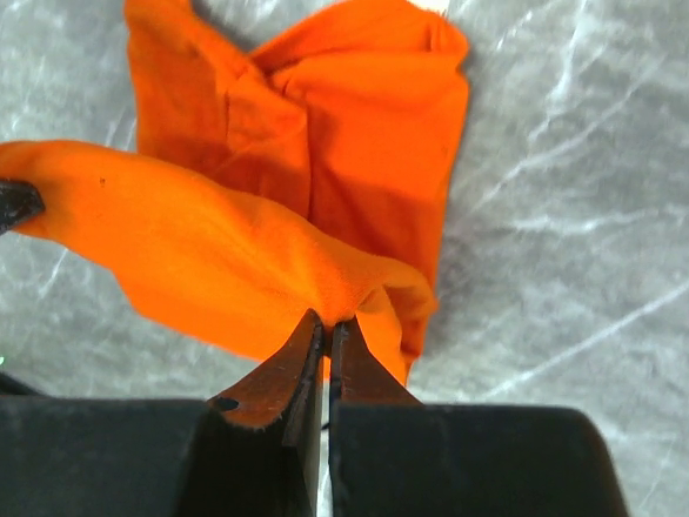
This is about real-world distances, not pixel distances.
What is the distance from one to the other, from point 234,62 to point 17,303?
1.009ft

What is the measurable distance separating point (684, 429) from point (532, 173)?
18.5 cm

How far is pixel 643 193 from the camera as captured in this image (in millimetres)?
228

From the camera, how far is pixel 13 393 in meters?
0.444

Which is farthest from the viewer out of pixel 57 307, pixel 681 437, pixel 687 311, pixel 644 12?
pixel 57 307

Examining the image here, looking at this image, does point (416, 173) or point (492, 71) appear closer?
point (492, 71)

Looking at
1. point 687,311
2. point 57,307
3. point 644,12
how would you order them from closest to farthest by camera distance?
point 644,12, point 687,311, point 57,307

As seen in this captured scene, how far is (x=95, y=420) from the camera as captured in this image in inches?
1.31

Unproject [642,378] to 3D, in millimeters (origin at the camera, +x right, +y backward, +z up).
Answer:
(175, -267, -71)

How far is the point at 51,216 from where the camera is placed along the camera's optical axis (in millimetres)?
214

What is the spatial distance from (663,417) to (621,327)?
0.069 metres

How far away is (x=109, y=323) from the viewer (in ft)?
1.228

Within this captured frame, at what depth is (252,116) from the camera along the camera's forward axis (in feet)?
0.835

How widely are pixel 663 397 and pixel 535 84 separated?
0.198 m

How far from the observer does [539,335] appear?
0.900 feet

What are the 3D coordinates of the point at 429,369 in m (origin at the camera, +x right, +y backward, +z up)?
(0.056, -0.306, -0.074)

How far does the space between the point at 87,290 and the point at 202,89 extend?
204mm

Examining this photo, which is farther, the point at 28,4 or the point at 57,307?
the point at 57,307

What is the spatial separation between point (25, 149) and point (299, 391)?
0.195m

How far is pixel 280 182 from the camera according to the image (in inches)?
10.37

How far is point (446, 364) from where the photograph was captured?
30.1 cm

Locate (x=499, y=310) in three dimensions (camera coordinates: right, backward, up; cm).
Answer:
(9.2, -27.5, -3.1)
